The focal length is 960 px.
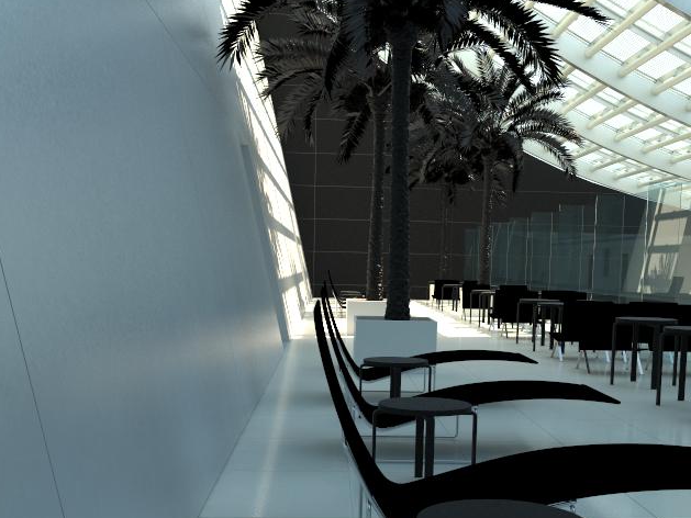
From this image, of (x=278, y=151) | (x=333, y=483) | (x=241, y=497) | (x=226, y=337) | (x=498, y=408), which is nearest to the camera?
(x=241, y=497)

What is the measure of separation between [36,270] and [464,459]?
4017 mm

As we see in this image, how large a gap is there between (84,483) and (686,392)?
8602mm

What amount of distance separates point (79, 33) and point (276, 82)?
559 inches

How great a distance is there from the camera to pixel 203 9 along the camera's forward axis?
12.7m

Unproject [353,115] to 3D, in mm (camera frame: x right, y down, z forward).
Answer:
(161, -2832, 19672)

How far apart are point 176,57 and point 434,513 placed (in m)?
6.19

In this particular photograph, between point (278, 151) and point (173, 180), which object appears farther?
point (278, 151)

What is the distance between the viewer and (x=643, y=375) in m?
11.9

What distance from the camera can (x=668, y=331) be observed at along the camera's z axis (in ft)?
30.2

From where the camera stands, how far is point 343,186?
121 feet

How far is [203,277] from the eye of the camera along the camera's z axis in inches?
281

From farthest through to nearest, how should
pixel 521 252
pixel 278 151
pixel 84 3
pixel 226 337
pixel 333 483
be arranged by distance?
pixel 278 151 → pixel 521 252 → pixel 226 337 → pixel 333 483 → pixel 84 3

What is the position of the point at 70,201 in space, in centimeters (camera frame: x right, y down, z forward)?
(-106, -22, 380)

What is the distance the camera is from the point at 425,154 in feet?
112

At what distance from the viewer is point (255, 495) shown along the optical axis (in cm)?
536

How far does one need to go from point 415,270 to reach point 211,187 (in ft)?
92.6

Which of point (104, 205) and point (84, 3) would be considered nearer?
point (104, 205)

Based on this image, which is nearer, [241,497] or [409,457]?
[241,497]

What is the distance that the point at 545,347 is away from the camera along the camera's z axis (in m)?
15.9

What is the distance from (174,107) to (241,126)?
7.70 m

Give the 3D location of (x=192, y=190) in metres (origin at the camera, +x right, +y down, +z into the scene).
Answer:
(-1.18, -0.52, 7.60)

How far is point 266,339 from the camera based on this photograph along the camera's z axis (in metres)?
11.4
